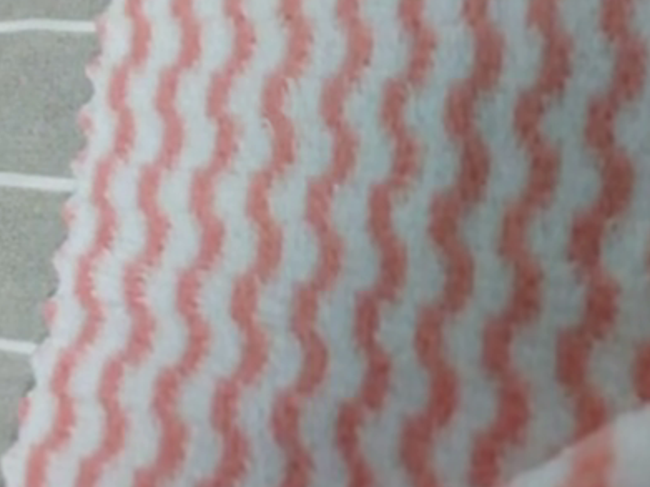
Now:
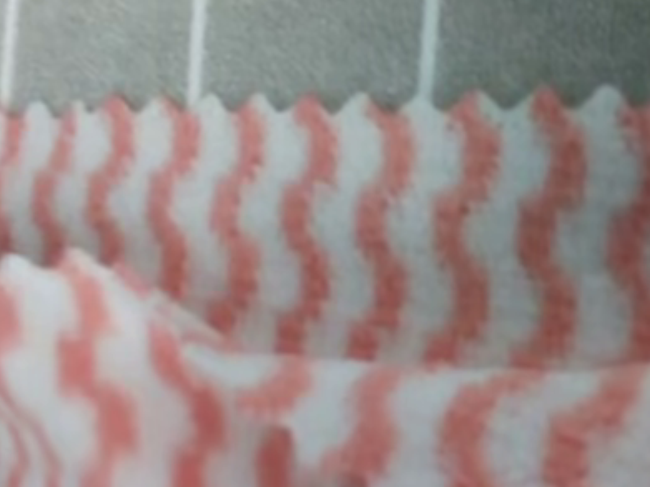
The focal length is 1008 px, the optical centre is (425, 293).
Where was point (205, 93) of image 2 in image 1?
out of view
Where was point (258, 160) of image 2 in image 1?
out of view
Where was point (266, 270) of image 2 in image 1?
out of view
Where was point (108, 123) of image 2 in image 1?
out of view
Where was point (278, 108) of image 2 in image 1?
out of view
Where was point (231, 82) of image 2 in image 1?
out of view
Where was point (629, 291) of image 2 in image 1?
out of view
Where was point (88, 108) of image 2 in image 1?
out of view
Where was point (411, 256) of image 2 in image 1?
out of view
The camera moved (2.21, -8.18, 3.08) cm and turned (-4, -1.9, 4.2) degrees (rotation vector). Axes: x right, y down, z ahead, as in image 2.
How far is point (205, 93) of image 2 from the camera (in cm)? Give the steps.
Same point in image 1: out of view, so can't triangulate
Depth: about 18.3 cm
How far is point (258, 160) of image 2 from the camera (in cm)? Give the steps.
Same point in image 1: out of view, so can't triangulate
Depth: about 17.6 cm
